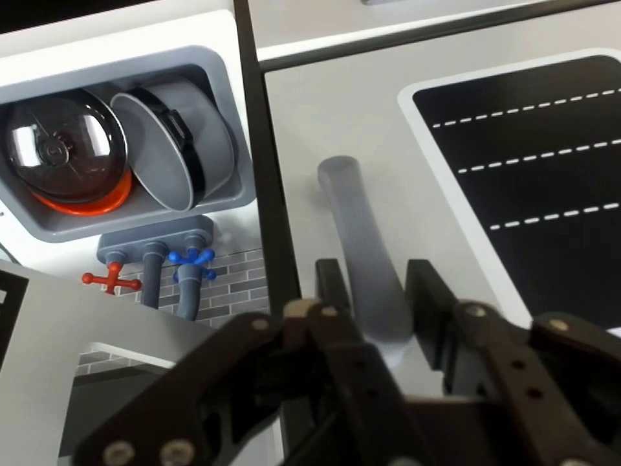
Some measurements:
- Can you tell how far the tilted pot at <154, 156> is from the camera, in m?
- 0.458 meters
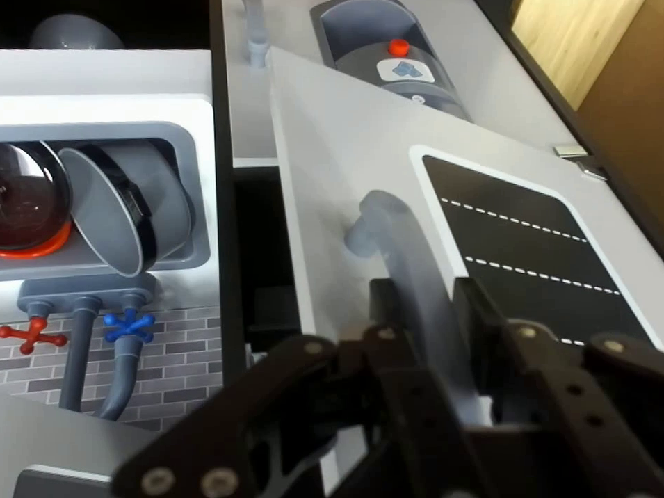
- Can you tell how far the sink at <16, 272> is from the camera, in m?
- 0.506 meters
